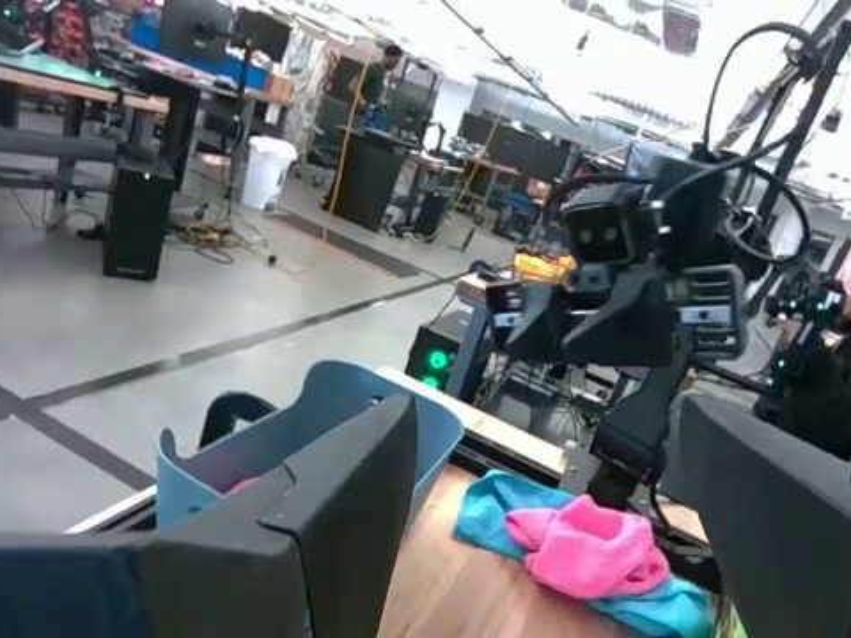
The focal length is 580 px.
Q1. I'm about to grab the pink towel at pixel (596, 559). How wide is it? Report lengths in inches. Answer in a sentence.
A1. Edge to edge, the pink towel at pixel (596, 559) spans 5.6 in.

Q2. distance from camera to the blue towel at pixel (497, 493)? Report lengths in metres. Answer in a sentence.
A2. From where the picture was taken, the blue towel at pixel (497, 493) is about 0.706 m away.

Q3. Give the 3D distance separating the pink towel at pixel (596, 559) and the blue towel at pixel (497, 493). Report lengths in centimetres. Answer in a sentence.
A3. The direct distance between the pink towel at pixel (596, 559) and the blue towel at pixel (497, 493) works out to 16.1 cm.

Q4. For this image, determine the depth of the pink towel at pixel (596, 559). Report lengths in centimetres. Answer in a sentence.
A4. From the viewpoint of this photo, the pink towel at pixel (596, 559) is 58.6 cm away.

